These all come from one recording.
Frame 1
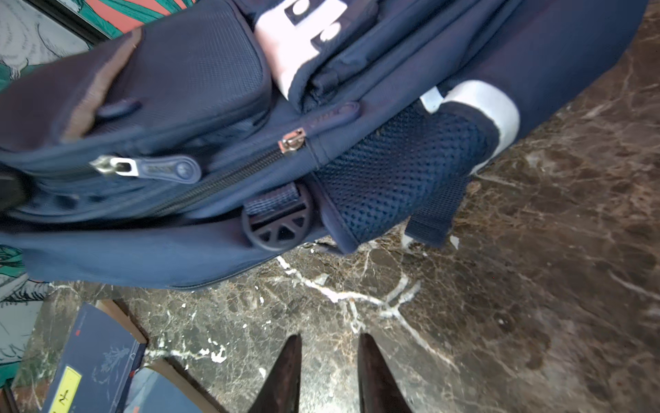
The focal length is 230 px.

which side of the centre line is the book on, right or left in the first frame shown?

left

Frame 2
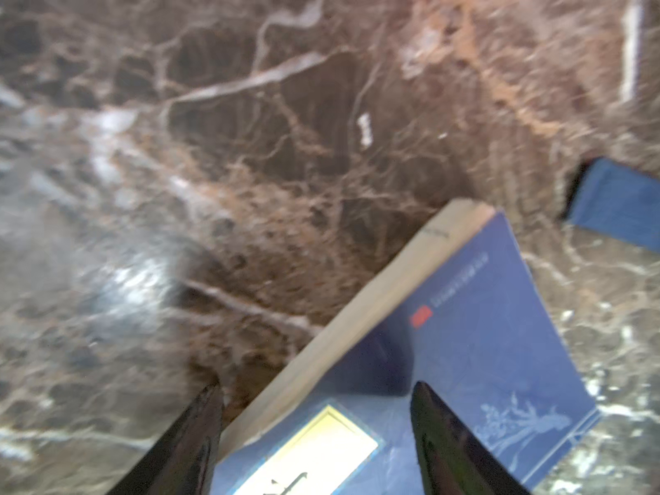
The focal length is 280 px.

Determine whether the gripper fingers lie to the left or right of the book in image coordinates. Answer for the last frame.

left

